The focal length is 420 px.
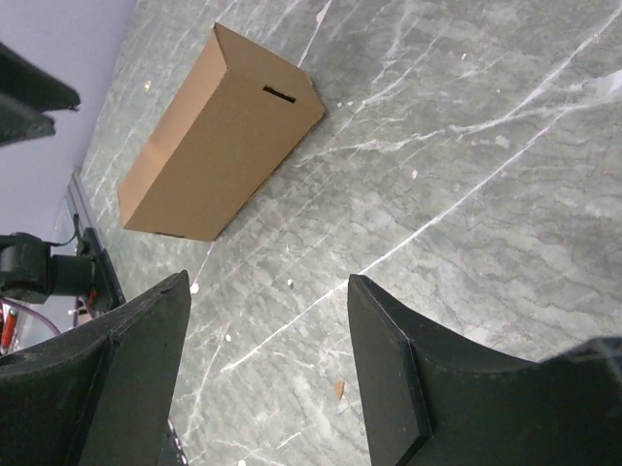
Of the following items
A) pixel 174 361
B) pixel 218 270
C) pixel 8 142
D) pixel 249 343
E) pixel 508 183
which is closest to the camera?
pixel 174 361

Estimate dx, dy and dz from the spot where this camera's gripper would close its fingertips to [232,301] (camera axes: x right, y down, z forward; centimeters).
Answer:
(-5.8, 4.6, 24.0)

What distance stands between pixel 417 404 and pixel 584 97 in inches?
8.05

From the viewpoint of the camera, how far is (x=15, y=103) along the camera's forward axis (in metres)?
0.27

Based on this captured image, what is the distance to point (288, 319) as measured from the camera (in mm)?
335

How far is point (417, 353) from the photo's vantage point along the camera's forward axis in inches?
3.00

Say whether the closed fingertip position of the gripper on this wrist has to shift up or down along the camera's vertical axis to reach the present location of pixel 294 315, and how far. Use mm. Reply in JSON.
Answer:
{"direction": "down", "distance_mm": 46}

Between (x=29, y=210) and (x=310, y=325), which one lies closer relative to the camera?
(x=310, y=325)

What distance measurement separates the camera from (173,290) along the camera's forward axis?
12.4cm

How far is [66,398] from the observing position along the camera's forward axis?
63 mm

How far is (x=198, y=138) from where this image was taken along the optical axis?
304mm

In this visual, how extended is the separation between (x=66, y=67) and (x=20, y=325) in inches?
24.88

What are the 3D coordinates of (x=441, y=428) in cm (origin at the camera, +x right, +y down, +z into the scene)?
(1.9, 2.9, 6.3)

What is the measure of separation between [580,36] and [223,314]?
334 millimetres

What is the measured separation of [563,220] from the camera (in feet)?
0.69

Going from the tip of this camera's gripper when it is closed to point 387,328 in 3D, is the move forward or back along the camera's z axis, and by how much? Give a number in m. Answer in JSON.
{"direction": "back", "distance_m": 0.056}

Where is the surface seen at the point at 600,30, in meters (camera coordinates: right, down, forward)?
(0.140, -0.099, 0.211)

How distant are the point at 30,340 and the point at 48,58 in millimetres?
594

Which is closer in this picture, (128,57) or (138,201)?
(138,201)

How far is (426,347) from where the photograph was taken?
7.9 centimetres

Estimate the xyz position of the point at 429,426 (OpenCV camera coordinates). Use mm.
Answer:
(19, 31, 68)

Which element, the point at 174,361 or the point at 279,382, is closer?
the point at 174,361

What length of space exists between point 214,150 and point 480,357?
0.28 metres

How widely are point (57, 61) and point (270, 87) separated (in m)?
0.61

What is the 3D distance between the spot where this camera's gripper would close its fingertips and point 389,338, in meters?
0.07

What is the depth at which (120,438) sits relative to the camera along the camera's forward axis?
84 mm

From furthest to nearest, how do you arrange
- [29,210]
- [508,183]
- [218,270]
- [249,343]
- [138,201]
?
1. [29,210]
2. [218,270]
3. [249,343]
4. [138,201]
5. [508,183]
